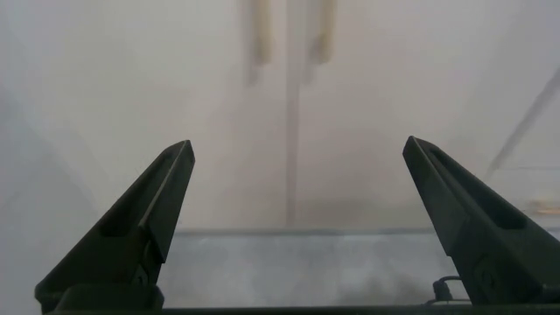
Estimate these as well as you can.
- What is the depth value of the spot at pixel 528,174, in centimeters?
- The depth is 51.5 centimeters.
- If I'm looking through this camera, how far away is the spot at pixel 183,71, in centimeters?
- 37.5 centimeters or so.
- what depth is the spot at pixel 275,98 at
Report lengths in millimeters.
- It's roughly 402 millimeters from the lens.
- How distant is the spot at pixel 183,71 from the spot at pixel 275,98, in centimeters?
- Approximately 12.6 centimeters.
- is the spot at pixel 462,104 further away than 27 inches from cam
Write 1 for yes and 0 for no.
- 0
